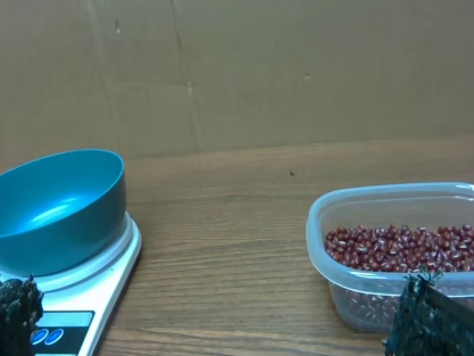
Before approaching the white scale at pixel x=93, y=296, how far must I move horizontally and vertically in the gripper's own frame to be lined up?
0.12 meters to the left, then 0.18 meters down
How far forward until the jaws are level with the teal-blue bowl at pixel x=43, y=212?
Approximately 0.30 meters
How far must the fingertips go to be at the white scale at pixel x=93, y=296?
Approximately 0.28 meters
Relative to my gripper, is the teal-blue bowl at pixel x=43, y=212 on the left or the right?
Left
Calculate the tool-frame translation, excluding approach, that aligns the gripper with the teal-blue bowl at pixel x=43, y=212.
0.21 meters to the left, then 0.16 meters down
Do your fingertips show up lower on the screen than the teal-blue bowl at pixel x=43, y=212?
Yes
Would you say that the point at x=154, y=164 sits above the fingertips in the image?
Yes
